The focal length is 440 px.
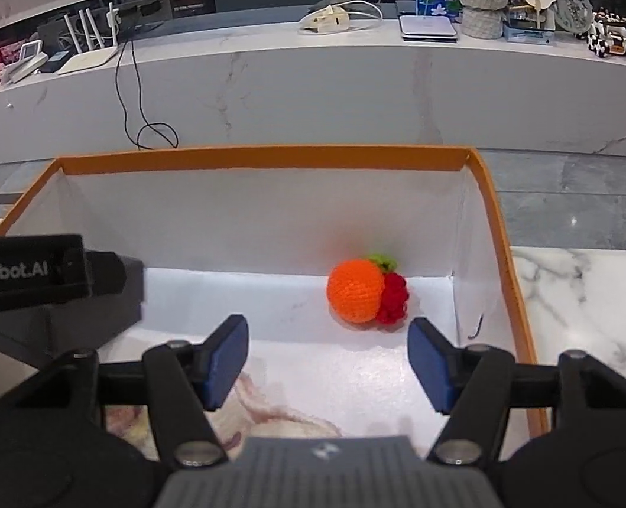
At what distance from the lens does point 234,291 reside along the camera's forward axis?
33.0 cm

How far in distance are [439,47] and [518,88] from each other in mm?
246

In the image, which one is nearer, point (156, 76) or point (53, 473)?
point (53, 473)

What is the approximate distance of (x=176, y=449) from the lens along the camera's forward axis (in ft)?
0.197

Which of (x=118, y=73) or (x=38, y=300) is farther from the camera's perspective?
(x=118, y=73)

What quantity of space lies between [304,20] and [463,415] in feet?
4.075

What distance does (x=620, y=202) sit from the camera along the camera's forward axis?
0.953m

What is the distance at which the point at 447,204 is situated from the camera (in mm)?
270

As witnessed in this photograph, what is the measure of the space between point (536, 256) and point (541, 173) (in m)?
0.886

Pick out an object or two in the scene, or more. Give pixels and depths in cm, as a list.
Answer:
- white box (271, 157): 26.3 cm

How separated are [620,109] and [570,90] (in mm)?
189

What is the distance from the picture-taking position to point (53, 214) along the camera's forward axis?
28.4 centimetres

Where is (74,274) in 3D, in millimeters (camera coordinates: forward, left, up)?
(114, 68, -7)

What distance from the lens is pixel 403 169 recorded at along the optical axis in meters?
0.257

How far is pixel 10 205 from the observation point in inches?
47.47

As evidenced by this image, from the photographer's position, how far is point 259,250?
0.320 m

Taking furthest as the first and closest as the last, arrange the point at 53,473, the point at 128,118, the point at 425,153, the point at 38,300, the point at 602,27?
the point at 128,118
the point at 602,27
the point at 425,153
the point at 38,300
the point at 53,473

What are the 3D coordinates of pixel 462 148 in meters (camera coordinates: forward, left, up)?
(0.243, -0.087, 0.061)
